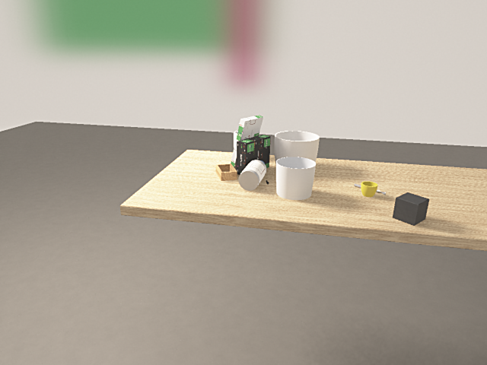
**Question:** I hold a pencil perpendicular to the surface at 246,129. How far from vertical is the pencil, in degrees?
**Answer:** 76

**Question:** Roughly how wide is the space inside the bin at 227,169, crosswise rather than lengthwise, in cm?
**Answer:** 4.2

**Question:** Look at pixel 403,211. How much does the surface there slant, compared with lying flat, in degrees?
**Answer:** 90

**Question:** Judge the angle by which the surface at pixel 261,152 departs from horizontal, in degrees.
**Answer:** 90

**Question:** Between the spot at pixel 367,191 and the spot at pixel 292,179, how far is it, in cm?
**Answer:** 22.7

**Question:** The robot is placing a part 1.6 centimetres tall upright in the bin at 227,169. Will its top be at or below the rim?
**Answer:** Yes

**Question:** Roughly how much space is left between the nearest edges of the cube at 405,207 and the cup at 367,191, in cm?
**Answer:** 10.6

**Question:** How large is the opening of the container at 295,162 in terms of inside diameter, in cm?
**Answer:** 11.1

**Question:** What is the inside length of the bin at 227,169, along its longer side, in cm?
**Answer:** 7.6

